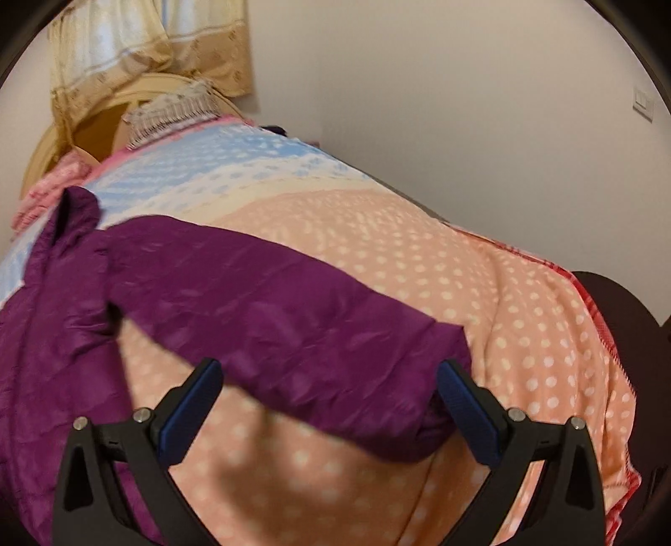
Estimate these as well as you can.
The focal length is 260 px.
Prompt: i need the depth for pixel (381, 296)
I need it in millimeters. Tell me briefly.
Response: Pixel (381, 296) is at a depth of 206 millimeters.

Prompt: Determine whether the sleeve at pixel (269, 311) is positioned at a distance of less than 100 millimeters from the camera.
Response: no

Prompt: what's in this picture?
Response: A purple jacket is laid out on a bed with a peach polka-dot cover, with two dark gripper fingers in the foreground.

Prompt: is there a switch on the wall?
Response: Yes, there's a small light-colored one on the right-hand wall.

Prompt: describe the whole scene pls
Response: It's a bedroom with a bed covered in a dotted peach, cream and blue spread, and a purple jacket lying on it with one arm stretched out. Pillows and a rounded headboard are at the far end, below patterned yellowish curtains. Two black gripper fingers with blue pads reach in from the bottom, and the walls are plain and pale.

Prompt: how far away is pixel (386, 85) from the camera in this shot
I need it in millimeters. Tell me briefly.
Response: Seen from the camera, pixel (386, 85) lies at a depth of 1039 millimeters.

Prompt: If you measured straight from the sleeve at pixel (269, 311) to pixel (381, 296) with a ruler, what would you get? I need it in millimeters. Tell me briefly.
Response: Measured in 3D, the distance from the sleeve at pixel (269, 311) to pixel (381, 296) is 90 millimeters.

